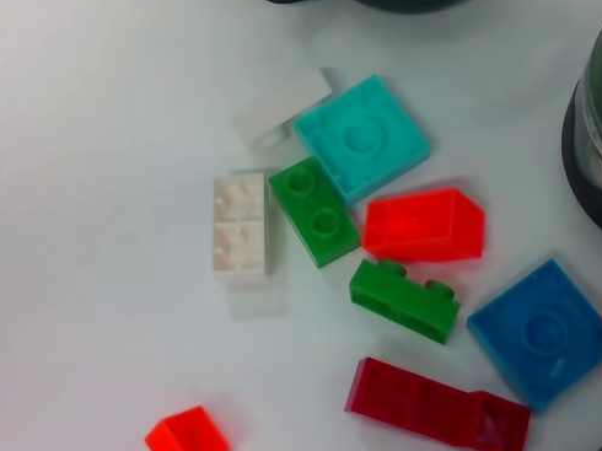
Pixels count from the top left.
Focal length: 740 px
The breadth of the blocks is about 1.3 centimetres.
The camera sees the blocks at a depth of 21.2 centimetres.
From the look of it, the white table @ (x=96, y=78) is 25.2 centimetres from the camera.
